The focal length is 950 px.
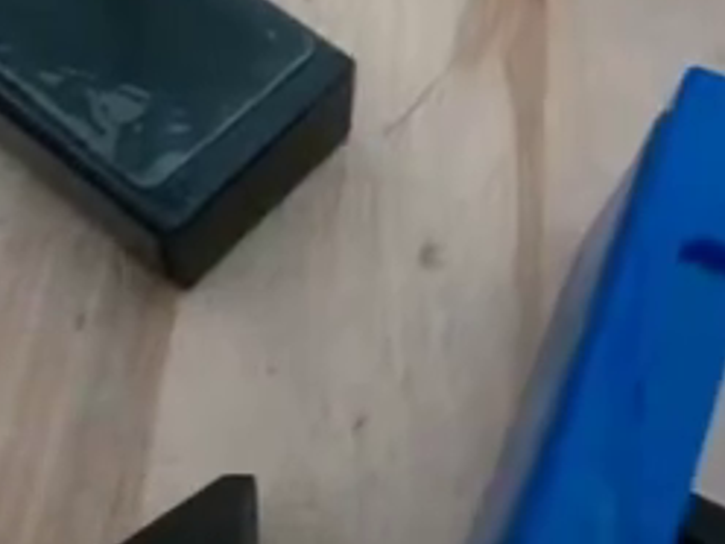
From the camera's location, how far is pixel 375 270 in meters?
0.12

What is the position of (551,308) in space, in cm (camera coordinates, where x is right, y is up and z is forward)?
(2.4, -0.5, 12.3)

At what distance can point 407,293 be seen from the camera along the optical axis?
0.12 meters

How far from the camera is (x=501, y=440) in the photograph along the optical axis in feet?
0.37

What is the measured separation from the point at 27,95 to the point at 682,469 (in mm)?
83

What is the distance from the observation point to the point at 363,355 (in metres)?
0.12

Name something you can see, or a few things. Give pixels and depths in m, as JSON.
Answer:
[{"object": "dark grey block", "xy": [106, 57], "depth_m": 0.116}, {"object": "blue block", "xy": [632, 390], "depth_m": 0.079}]

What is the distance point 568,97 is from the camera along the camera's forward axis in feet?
0.46

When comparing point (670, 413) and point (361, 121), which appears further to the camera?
point (361, 121)

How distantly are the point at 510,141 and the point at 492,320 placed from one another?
2.8 centimetres

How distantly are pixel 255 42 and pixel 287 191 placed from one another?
0.064 feet

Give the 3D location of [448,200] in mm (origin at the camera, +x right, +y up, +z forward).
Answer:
(12, 9, 129)

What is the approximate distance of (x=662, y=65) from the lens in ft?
0.47

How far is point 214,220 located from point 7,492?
1.56 inches

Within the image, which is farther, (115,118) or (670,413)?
(115,118)

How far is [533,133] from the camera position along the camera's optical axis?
136mm

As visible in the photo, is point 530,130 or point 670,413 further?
point 530,130

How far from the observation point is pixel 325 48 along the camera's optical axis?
0.392 feet
